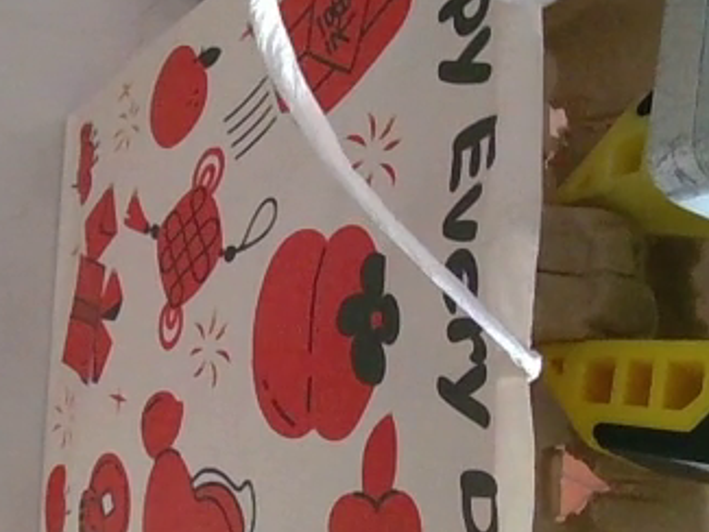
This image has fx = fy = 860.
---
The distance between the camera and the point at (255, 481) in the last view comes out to 8 in.
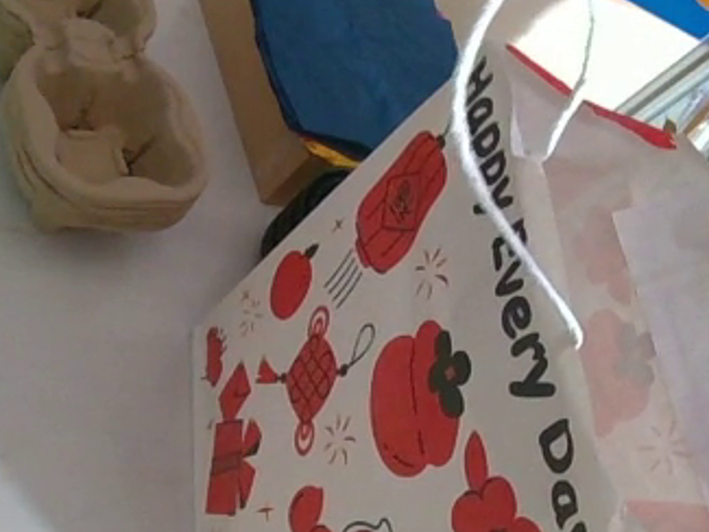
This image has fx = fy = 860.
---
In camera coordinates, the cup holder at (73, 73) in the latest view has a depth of 18 in.
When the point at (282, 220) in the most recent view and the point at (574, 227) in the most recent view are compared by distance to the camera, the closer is the point at (574, 227) in the most recent view.
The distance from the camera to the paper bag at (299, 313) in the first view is 8 in.
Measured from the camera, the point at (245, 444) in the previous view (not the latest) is 8 in away.
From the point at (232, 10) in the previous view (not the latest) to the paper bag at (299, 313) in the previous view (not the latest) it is 4 in.
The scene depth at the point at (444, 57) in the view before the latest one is 7 in.
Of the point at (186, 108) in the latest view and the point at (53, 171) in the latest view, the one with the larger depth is the point at (186, 108) in the latest view.
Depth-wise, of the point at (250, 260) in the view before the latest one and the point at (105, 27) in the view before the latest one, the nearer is the point at (250, 260) in the view before the latest one.
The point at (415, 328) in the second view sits 12 in from the camera.
